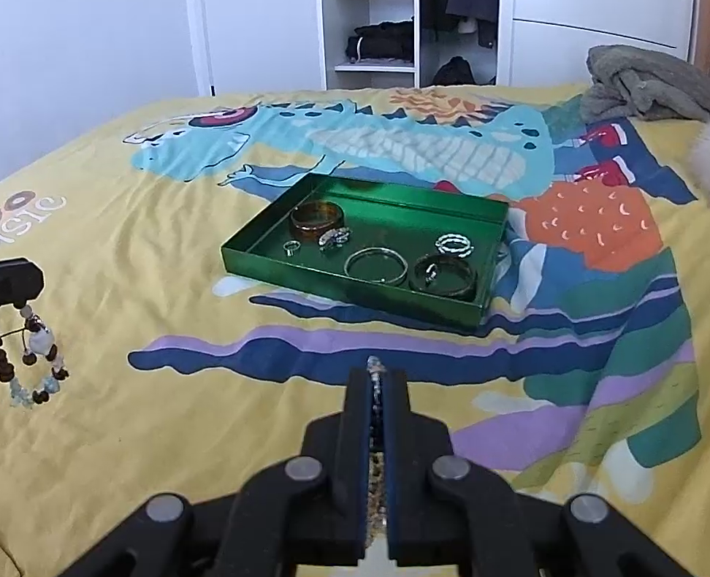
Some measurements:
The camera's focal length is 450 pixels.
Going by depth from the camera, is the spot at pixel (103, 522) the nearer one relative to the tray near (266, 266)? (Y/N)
Y
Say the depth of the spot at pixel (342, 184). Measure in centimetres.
65.1 centimetres
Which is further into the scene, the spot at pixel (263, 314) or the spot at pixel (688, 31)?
the spot at pixel (688, 31)
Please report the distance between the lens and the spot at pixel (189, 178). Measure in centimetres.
75.4 centimetres
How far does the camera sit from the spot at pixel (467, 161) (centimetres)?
73.4 centimetres
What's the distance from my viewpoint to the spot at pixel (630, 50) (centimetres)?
74.3 centimetres
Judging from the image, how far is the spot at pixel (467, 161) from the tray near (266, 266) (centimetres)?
42.5 centimetres
